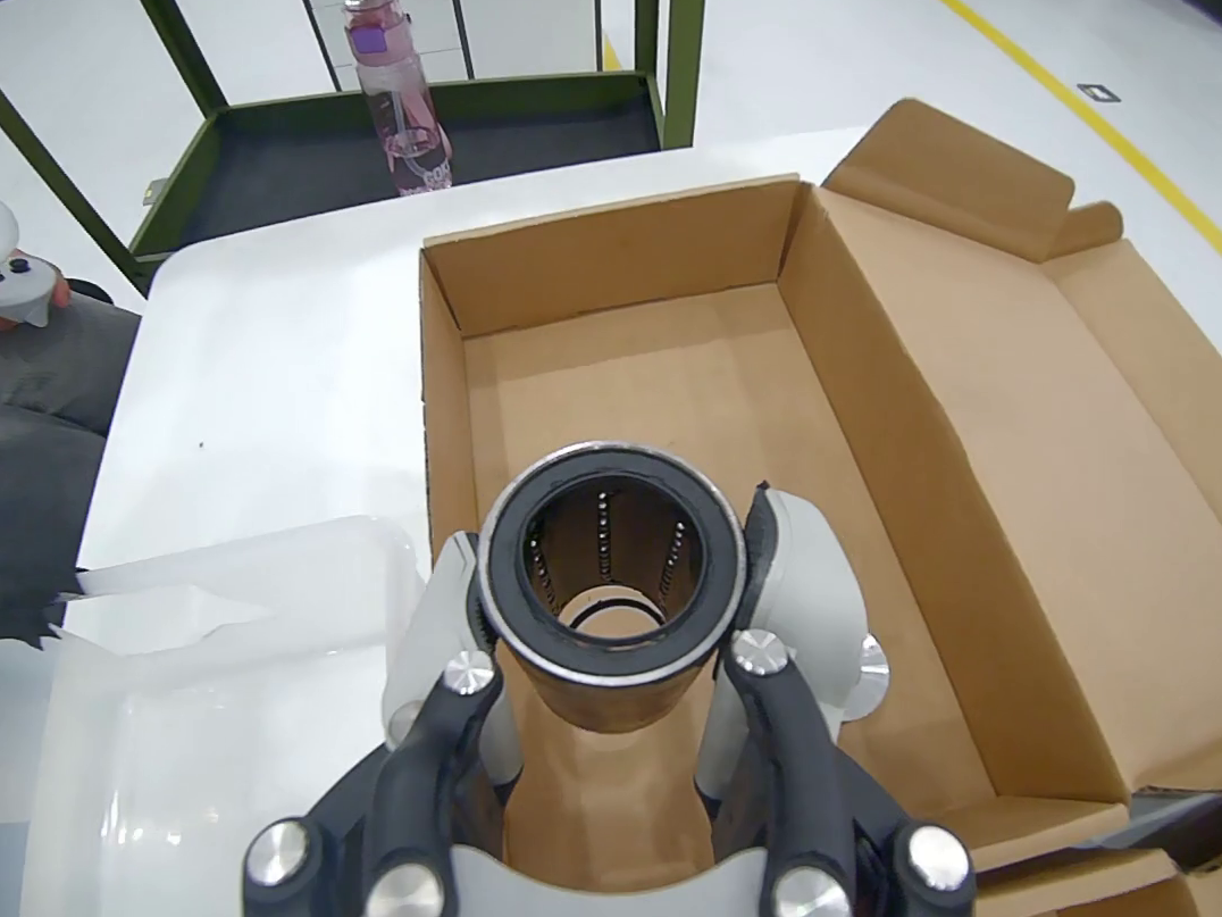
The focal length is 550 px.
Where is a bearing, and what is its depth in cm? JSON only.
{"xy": [618, 683], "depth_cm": 9.7}
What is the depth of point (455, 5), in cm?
135.0
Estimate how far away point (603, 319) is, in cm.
33.9
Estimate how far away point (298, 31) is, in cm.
193.6
